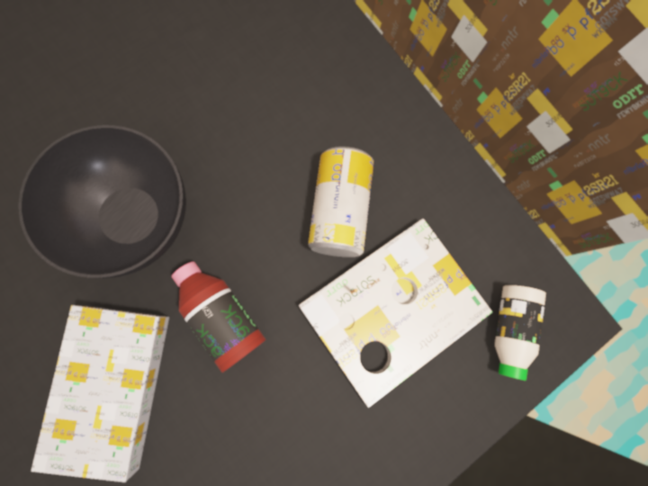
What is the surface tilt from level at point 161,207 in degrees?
32

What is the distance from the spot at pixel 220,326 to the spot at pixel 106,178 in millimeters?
239

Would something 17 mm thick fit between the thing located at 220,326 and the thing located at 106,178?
yes

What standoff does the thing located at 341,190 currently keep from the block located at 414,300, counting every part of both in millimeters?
9

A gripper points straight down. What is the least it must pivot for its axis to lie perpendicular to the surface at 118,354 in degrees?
0

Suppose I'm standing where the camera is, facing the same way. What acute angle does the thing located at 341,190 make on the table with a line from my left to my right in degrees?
82

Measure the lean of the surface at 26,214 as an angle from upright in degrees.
4

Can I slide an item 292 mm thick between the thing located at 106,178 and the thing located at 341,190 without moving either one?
no

